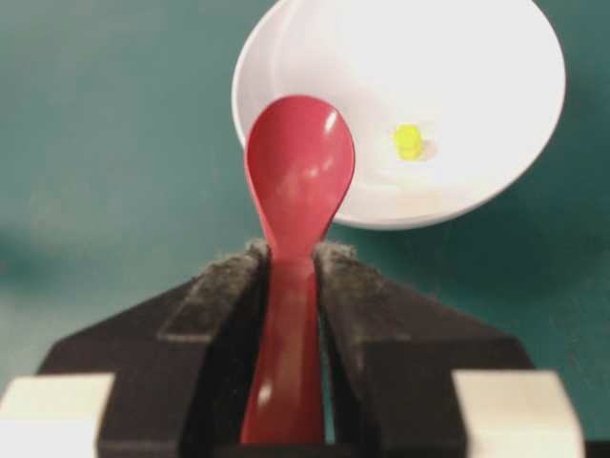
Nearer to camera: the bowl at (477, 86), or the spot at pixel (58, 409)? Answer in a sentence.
The spot at pixel (58, 409) sits closer.
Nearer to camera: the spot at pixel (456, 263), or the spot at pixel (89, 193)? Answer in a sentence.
The spot at pixel (456, 263) sits closer.
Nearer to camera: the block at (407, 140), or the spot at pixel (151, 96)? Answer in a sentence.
The block at (407, 140) sits closer.
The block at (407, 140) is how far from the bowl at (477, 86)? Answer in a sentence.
That's roughly 51 mm.
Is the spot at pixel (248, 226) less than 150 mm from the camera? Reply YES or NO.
NO
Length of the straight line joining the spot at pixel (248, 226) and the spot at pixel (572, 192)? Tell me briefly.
Just about 174 mm.
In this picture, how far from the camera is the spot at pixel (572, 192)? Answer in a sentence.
It's roughly 324 mm from the lens.
